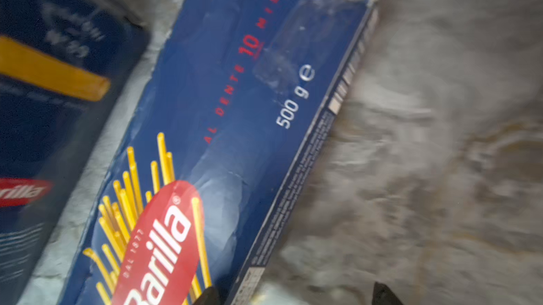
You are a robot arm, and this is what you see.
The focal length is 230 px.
Prompt: If the frame were rotated by one half-turn, where would the blue Barilla spaghetti pack near [246, 88] sit relative to the slim Barilla pack near [62, 45], right or left?
Response: Left

Prompt: On a round trip from its current spot to the slim Barilla pack near [62, 45] and back, does the gripper's outbound leg head left in the camera view?
Response: Yes

